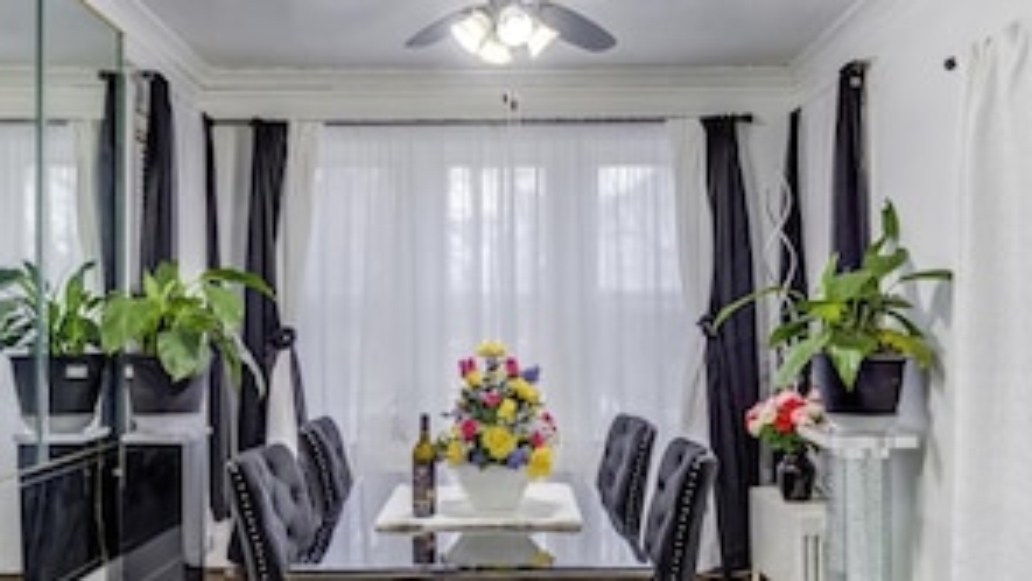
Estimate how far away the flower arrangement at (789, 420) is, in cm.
441.0
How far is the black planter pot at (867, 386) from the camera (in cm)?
385.9
